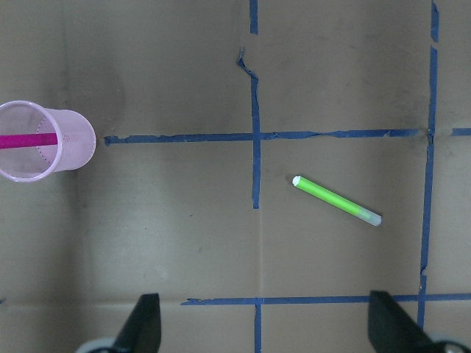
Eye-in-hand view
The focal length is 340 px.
How far ahead of the fingertips, along the gripper's axis, is the green pen at (302,183) (millimetres)? A rough figure will do. -> 305 mm from the fingertips.
Align with the green pen at (302,183): left or right? -> Right, no doubt.
vertical gripper-frame offset to the green pen at (302,183) (millimetres)? A rough figure will do. -> 21 mm up in the tool frame.
